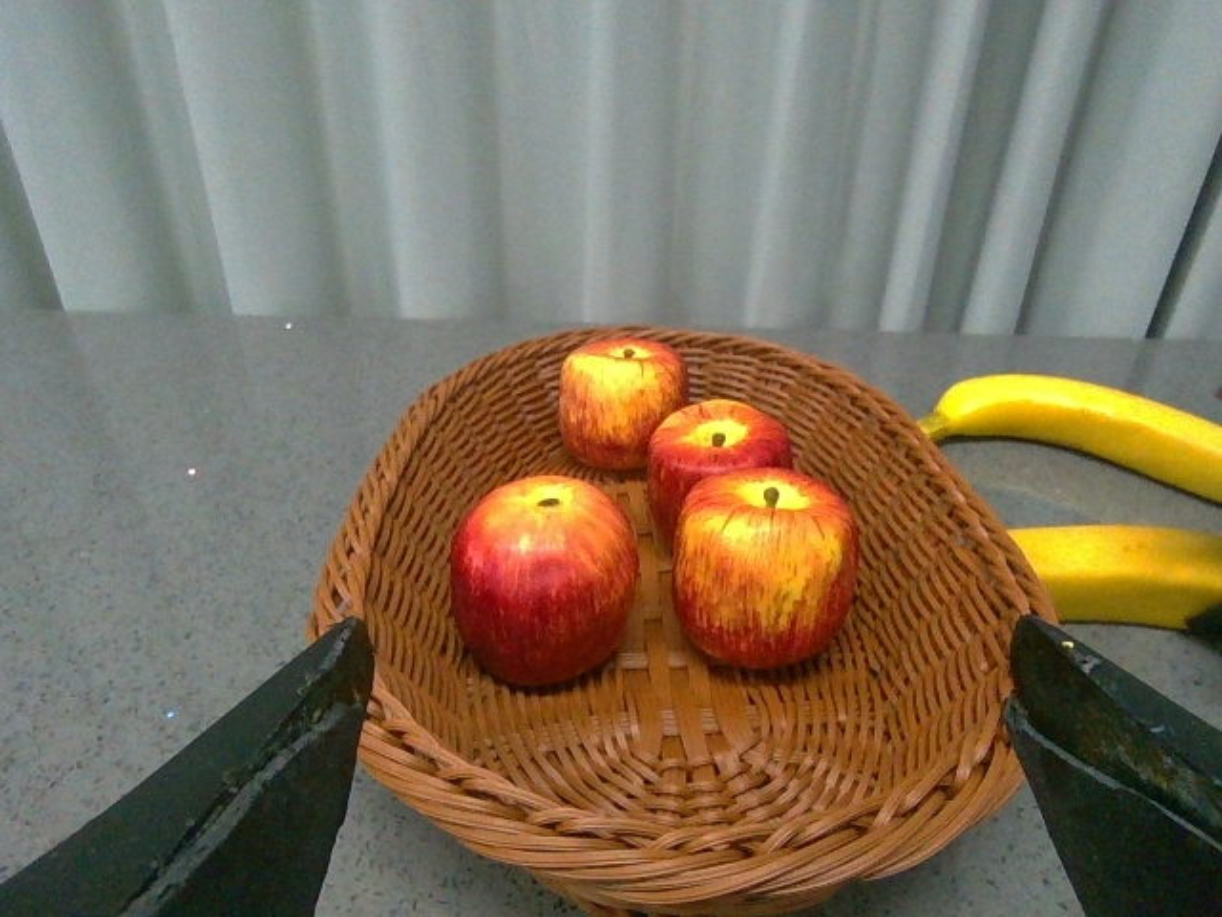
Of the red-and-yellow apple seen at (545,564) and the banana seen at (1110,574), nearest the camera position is the red-and-yellow apple.
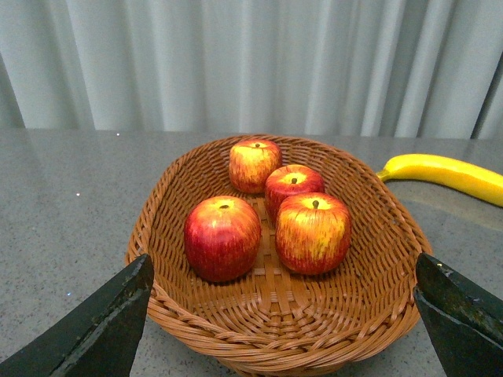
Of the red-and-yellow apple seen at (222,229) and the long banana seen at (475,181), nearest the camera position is the red-and-yellow apple.
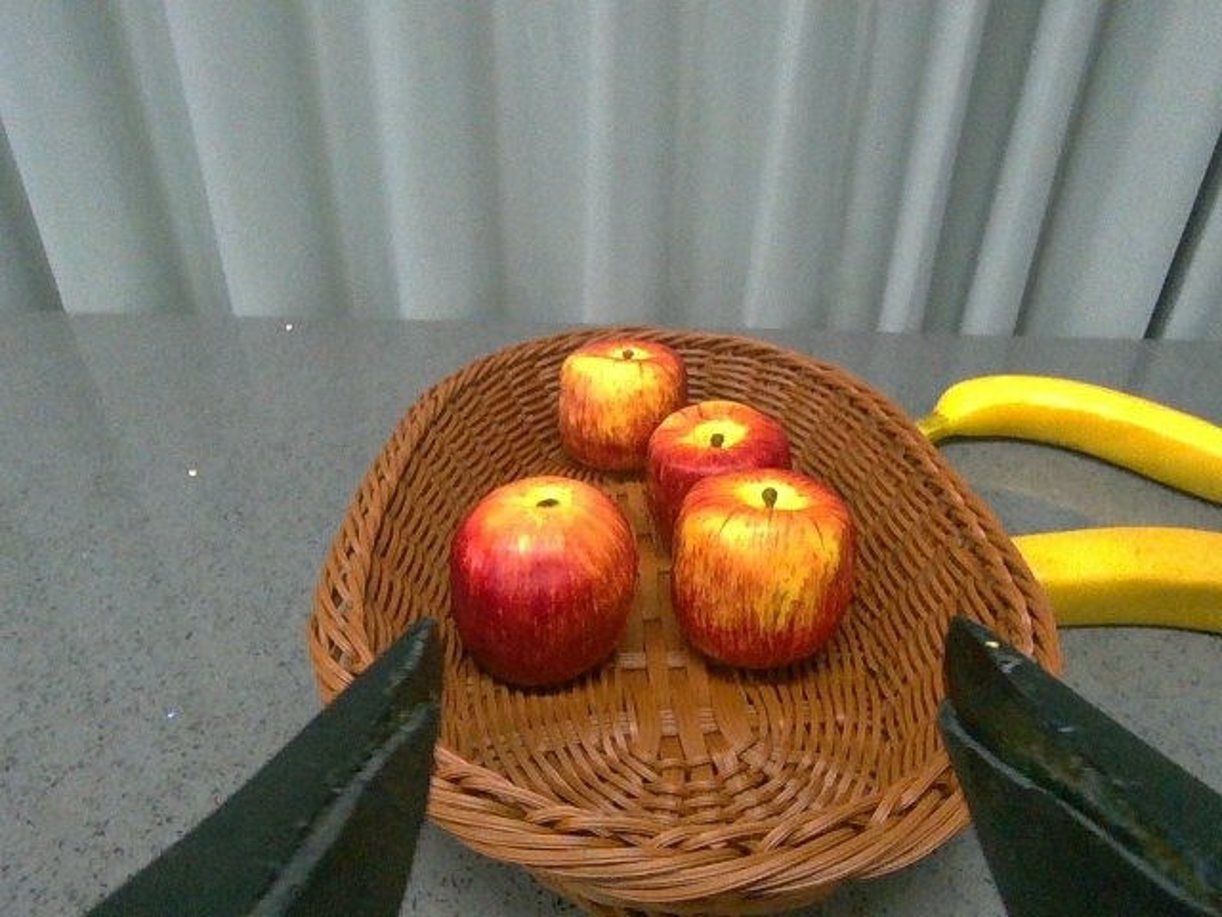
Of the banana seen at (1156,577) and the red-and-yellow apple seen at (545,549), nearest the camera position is the red-and-yellow apple.
